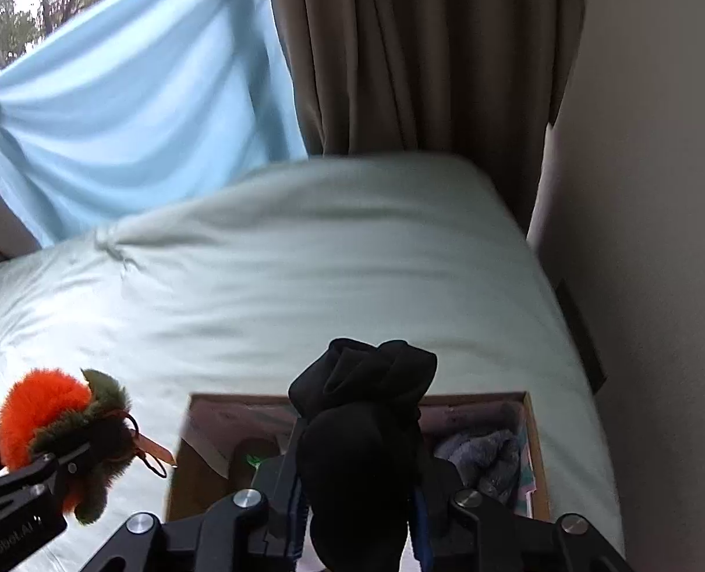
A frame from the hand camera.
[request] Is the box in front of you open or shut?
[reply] Open
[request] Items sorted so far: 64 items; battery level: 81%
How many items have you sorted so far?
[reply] 64 items
[request] farther from camera: point column 587, row 185 or the cardboard box at column 531, row 455? Reply in plain English.
[reply] I think point column 587, row 185.
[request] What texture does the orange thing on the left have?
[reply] Fuzzy and fluffy
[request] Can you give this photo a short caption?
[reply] A robot gripper holds a black cloth item above an open box on a pale green bed.
[request] Checking: how far is point column 255, row 571 from my camera right now? Reply in plain English.
[reply] It's about 0.06 m away.
